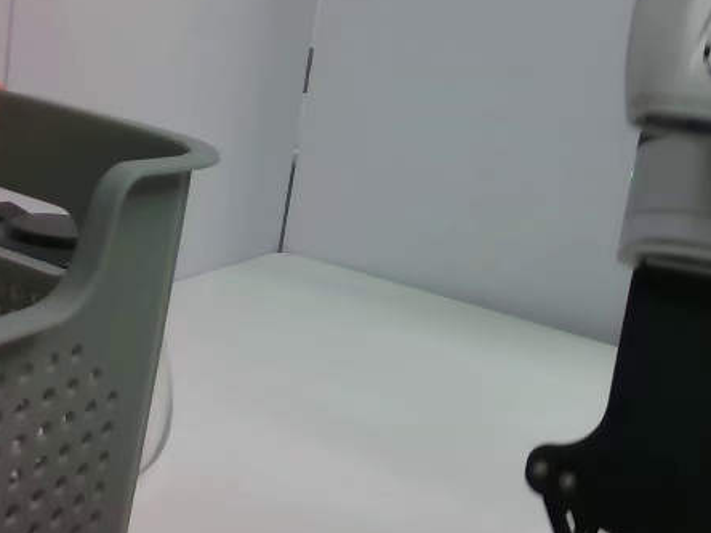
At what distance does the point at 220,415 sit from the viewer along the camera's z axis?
0.599 meters

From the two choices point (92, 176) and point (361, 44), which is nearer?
point (92, 176)

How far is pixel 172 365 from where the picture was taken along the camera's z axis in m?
0.663

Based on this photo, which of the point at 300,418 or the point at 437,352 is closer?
the point at 300,418

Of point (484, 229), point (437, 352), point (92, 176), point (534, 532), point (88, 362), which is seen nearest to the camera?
point (88, 362)

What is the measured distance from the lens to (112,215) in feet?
0.860

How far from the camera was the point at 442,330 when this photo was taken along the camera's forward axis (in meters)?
0.839

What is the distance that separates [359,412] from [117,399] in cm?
34.7

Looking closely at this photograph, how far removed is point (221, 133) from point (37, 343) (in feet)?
1.989

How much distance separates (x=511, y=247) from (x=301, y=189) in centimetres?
22.2

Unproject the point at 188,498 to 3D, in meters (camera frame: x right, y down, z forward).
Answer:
(-0.084, 0.117, 0.499)

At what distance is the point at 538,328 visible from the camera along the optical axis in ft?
2.925

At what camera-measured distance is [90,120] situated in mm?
360

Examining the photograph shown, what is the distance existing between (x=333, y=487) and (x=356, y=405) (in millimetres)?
118

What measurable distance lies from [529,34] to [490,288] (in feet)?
0.796

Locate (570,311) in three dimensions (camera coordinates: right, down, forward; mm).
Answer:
(204, 43, 919)

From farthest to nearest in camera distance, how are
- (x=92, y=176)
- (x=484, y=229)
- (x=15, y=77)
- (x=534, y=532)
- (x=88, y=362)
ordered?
1. (x=484, y=229)
2. (x=15, y=77)
3. (x=534, y=532)
4. (x=92, y=176)
5. (x=88, y=362)

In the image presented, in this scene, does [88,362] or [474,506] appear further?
[474,506]

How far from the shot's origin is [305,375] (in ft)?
2.255

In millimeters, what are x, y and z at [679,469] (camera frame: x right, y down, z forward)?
(107, 67, 323)

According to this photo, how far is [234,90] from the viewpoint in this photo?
84.9 centimetres

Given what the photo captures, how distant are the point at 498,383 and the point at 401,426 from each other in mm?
137

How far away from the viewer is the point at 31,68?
0.622 metres
